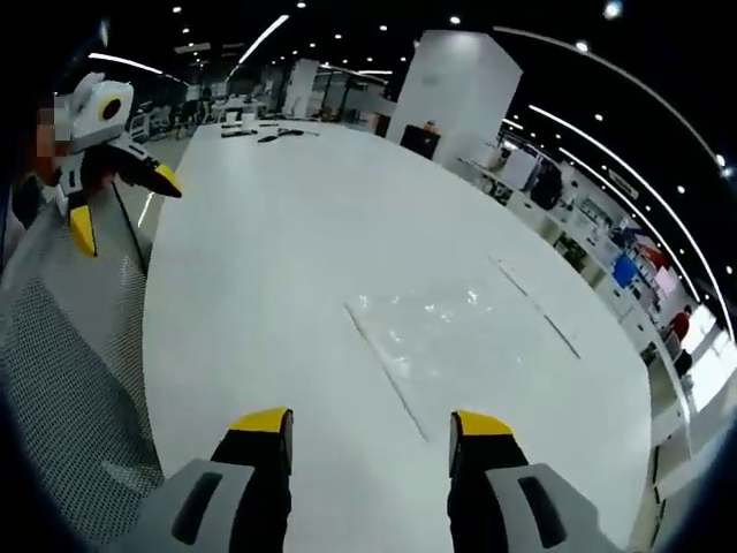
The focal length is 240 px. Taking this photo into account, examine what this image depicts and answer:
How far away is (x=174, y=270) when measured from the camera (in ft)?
0.734

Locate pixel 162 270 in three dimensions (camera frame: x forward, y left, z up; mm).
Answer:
(217, 252, 31)

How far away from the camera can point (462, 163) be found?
2510mm

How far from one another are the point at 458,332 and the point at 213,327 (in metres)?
0.274

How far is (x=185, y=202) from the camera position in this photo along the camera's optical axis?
327mm

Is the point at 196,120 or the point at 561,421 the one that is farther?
the point at 196,120

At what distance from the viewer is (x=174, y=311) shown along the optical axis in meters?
0.190

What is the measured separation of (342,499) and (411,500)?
54 millimetres

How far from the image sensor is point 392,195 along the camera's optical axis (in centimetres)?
55.6

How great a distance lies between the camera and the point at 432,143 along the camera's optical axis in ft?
7.572

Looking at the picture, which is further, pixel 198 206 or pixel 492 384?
pixel 198 206

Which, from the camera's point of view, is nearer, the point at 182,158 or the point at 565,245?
the point at 182,158

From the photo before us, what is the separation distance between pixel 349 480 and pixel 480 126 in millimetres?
3431

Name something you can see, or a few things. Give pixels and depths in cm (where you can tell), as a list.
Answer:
- clear plastic zip bag (447, 334)
- white oval table (265, 265): 27.4 cm

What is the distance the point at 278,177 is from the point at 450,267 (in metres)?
0.413

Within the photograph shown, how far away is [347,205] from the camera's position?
0.449m

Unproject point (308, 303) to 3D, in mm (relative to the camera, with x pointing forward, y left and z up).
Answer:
(253, 65, -9)

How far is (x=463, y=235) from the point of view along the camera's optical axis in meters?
0.511
